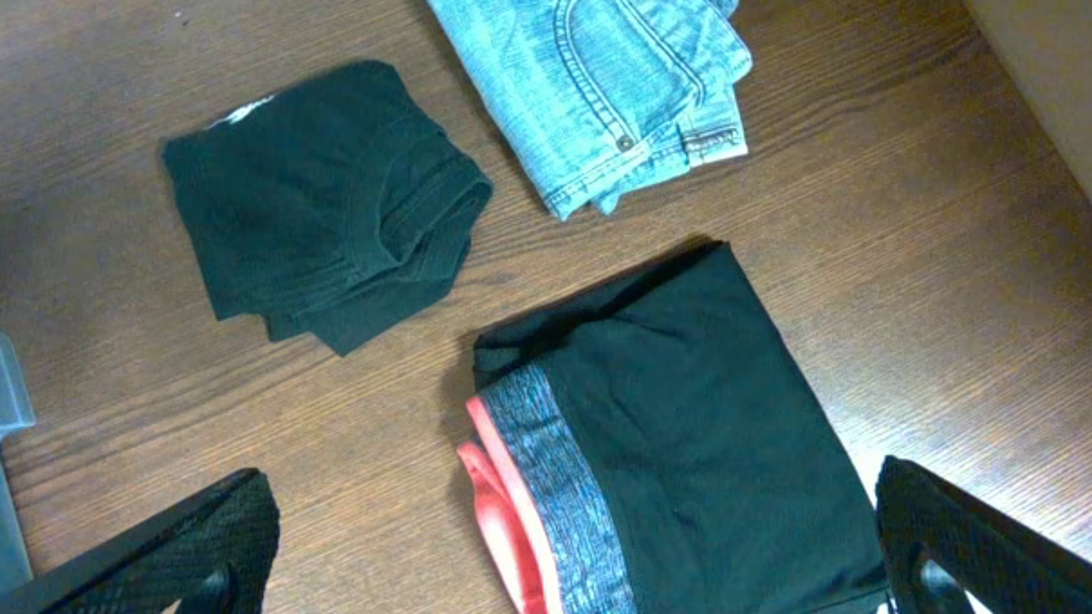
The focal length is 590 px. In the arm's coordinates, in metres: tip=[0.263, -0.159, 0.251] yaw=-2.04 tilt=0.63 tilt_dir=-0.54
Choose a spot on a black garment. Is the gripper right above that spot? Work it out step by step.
Black garment: pixel (688, 405)
Where the gripper would land: (532, 433)
Error right in the image ≈ 0.090 m
Error up in the image ≈ 0.015 m
Image right, in the arm's axes = (cos(yaw), sin(yaw)) = (cos(-2.04), sin(-2.04)) = (-0.452, -0.892)
Image up, in the arm's axes = (-sin(yaw), cos(yaw)) = (0.892, -0.452)
Move = error right * image right + error up * image up = 0.090 * (-0.452, -0.892) + 0.015 * (0.892, -0.452) = (-0.027, -0.087) m
Target = tip + move = (0.263, -0.159) + (-0.027, -0.087) = (0.236, -0.246) m
Length of the move = sqrt((-0.027)^2 + (-0.087)^2) = 0.091 m
Lined up (within 0.02 m)? 0.091 >= 0.02, so no
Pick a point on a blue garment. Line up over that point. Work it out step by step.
Blue garment: pixel (603, 53)
Where the gripper would land: (532, 433)
Error right in the image ≈ 0.040 m
Error up in the image ≈ 0.222 m
Image right, in the arm's axes = (cos(yaw), sin(yaw)) = (cos(-2.04), sin(-2.04)) = (-0.452, -0.892)
Image up, in the arm's axes = (-sin(yaw), cos(yaw)) = (0.892, -0.452)
Move = error right * image right + error up * image up = 0.040 * (-0.452, -0.892) + 0.222 * (0.892, -0.452) = (0.180, -0.136) m
Target = tip + move = (0.263, -0.159) + (0.180, -0.136) = (0.443, -0.295) m
Length of the move = sqrt(0.180^2 + (-0.136)^2) = 0.226 m
Lined up before the move (within 0.02 m)? 0.226 >= 0.02, so no
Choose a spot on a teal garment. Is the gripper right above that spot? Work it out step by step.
Teal garment: pixel (331, 192)
Where the gripper would land: (532, 433)
Error right in the image ≈ -0.117 m
Error up in the image ≈ 0.134 m
Image right, in the arm's axes = (cos(yaw), sin(yaw)) = (cos(-2.04), sin(-2.04)) = (-0.452, -0.892)
Image up, in the arm's axes = (-sin(yaw), cos(yaw)) = (0.892, -0.452)
Move = error right * image right + error up * image up = -0.117 * (-0.452, -0.892) + 0.134 * (0.892, -0.452) = (0.172, 0.044) m
Target = tip + move = (0.263, -0.159) + (0.172, 0.044) = (0.435, -0.115) m
Length of the move = sqrt(0.172^2 + 0.044^2) = 0.178 m
Lined up (within 0.02 m)? 0.178 >= 0.02, so no
